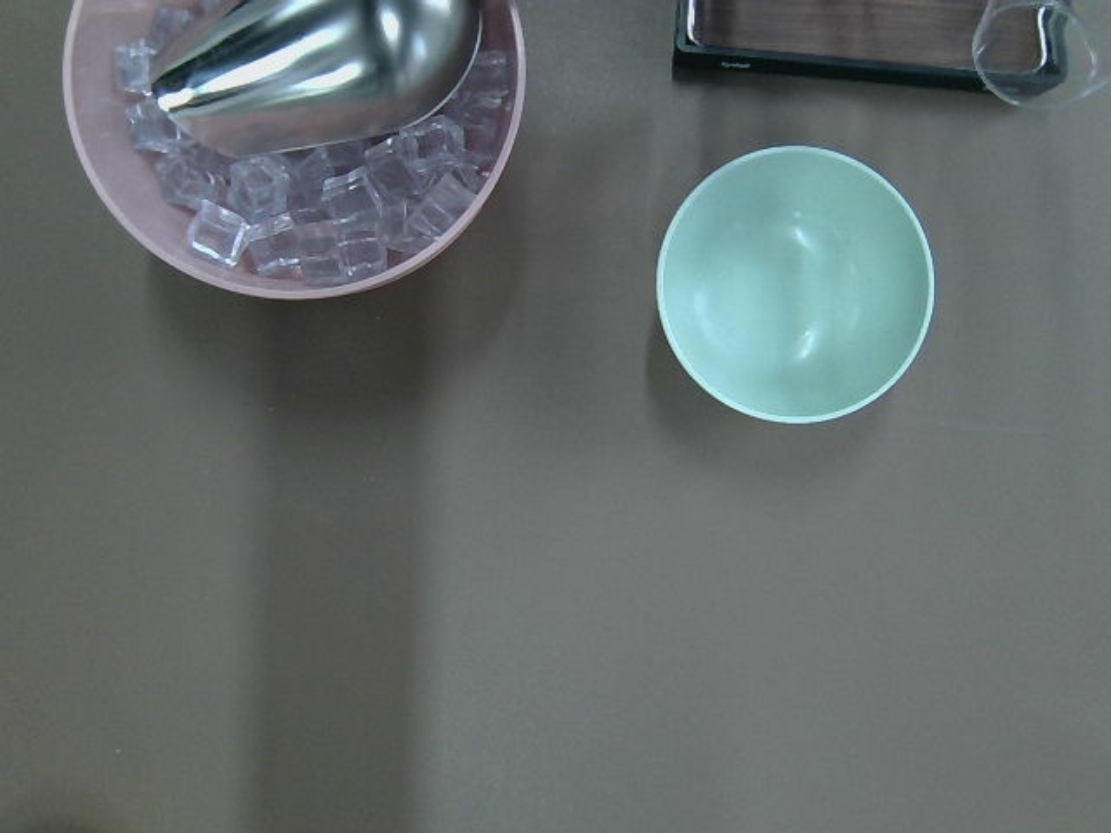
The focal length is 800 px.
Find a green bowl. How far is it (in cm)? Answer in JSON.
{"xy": [795, 285], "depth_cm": 43.9}
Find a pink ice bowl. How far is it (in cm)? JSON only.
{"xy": [122, 209], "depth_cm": 34.8}
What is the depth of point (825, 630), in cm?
44.3
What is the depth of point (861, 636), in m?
0.443
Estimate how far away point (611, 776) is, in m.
0.438
